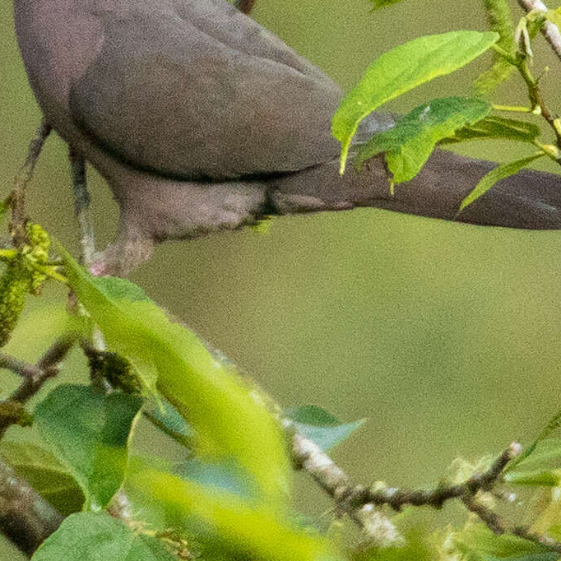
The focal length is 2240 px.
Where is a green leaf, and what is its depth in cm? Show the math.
Position in the image: (188, 378)
Opposite edges: (62, 250), (286, 489)
Span in the image = √((286 - 62)² + (489 - 250)²) = 328 px
True span ≈ 13.0 cm
Depth = focal length × true span / span in the image = 2240 × 13.0 / 328 = 88.8 cm
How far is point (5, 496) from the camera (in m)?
1.263
